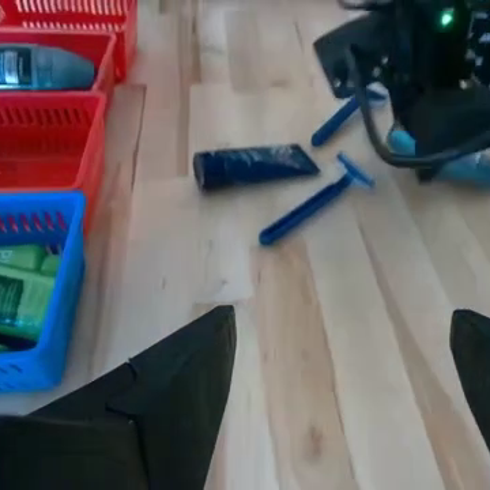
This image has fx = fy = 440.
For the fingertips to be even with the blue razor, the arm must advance 242mm.
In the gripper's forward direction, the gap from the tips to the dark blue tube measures 267mm.
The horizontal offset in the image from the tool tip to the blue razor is 4mm to the left.
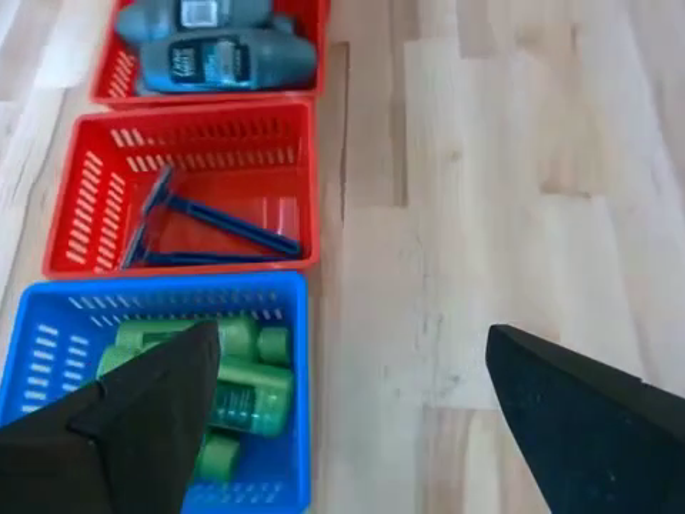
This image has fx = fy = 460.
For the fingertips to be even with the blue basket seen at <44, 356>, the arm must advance 119mm.
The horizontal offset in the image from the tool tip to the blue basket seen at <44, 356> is 156mm to the left.
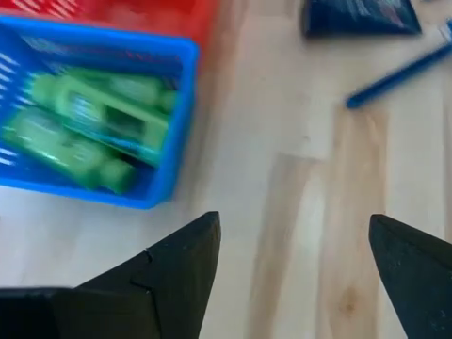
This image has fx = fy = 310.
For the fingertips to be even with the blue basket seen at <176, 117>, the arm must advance 99mm.
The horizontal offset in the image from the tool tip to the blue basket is 69mm to the left.
